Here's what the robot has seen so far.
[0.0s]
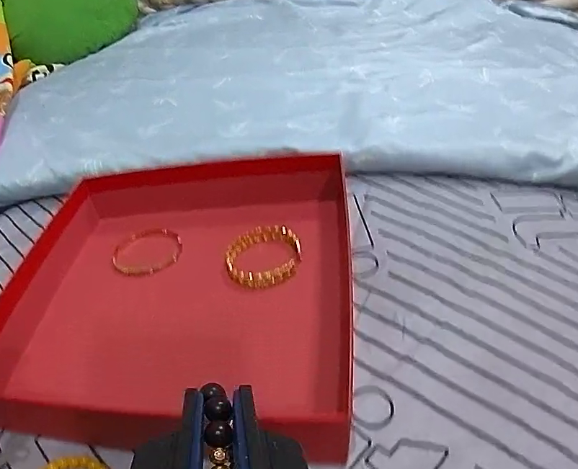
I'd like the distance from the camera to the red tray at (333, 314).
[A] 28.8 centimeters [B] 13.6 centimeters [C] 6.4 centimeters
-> [A] 28.8 centimeters
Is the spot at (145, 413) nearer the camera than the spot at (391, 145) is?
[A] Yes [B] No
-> [A] Yes
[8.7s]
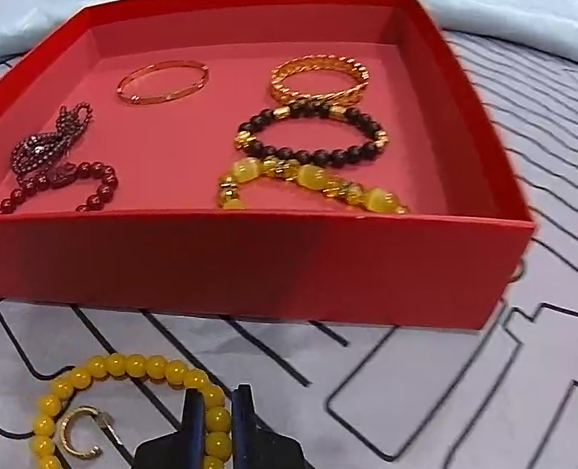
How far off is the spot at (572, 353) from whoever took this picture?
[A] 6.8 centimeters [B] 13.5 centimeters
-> [B] 13.5 centimeters
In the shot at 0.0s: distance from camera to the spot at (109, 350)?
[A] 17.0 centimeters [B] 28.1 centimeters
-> [B] 28.1 centimeters
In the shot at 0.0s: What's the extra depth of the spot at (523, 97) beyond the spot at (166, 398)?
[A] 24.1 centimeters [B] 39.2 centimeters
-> [A] 24.1 centimeters
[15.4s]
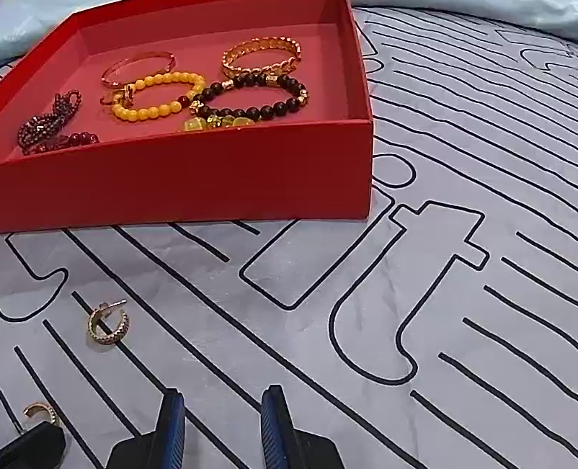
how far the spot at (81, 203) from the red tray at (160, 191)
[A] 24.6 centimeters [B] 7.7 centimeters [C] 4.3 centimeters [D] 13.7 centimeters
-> [C] 4.3 centimeters
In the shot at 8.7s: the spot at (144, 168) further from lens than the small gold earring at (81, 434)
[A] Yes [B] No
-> [A] Yes
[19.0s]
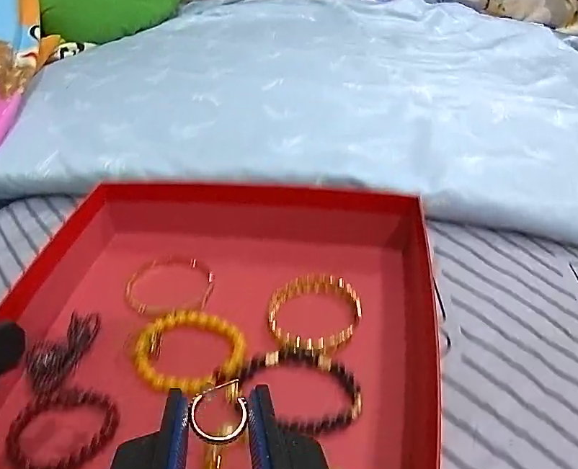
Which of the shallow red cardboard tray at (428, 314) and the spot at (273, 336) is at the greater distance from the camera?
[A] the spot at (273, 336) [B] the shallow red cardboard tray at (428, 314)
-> [A] the spot at (273, 336)
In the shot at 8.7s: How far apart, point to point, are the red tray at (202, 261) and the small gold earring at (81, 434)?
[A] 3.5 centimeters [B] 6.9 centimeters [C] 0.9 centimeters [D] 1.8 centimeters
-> [B] 6.9 centimeters
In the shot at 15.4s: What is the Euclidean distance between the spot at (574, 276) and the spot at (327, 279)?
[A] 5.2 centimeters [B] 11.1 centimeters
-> [B] 11.1 centimeters
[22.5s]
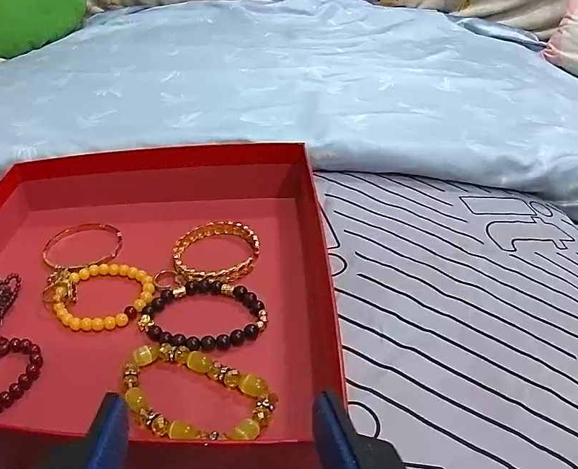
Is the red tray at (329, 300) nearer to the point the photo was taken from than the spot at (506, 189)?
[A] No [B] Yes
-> [B] Yes
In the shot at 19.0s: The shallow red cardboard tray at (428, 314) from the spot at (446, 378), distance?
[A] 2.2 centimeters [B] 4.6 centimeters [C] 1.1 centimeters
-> [B] 4.6 centimeters
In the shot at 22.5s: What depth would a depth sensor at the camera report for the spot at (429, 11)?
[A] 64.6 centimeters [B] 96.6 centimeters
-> [B] 96.6 centimeters
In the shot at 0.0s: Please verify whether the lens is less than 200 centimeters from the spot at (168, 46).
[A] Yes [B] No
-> [A] Yes
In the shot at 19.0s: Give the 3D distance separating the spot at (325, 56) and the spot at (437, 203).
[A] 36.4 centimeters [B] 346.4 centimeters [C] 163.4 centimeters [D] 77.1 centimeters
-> [A] 36.4 centimeters
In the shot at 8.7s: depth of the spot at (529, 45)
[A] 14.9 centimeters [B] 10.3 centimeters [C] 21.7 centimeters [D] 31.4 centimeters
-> [D] 31.4 centimeters
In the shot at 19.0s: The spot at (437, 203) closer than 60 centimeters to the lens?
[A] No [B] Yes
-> [B] Yes
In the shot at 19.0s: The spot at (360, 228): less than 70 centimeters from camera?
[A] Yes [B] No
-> [A] Yes
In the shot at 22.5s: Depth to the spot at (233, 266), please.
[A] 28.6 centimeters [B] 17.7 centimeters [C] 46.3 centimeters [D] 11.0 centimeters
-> [A] 28.6 centimeters
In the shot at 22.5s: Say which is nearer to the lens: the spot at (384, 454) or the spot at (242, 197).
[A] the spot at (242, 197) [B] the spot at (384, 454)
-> [B] the spot at (384, 454)
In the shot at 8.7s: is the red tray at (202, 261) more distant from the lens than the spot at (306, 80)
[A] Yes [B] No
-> [B] No
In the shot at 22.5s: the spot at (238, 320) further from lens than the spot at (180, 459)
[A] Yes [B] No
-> [A] Yes
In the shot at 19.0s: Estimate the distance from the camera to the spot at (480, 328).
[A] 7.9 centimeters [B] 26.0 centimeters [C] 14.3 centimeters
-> [B] 26.0 centimeters
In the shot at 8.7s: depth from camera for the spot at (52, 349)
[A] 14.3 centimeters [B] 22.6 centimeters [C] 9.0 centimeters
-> [A] 14.3 centimeters
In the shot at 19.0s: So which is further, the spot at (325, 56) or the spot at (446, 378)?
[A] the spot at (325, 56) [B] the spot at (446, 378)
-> [A] the spot at (325, 56)
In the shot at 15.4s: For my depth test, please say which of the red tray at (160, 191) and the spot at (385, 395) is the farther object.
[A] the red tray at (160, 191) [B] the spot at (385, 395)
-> [A] the red tray at (160, 191)
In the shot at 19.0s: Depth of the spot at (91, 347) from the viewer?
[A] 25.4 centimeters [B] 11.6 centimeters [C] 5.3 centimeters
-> [A] 25.4 centimeters
